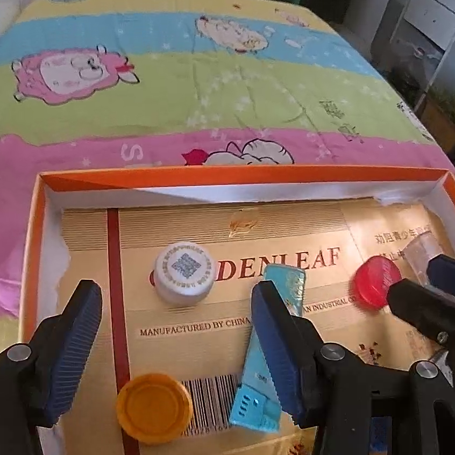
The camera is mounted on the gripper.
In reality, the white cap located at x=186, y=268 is 0.029 m wide.
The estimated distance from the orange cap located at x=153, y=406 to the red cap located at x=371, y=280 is 0.134 m.
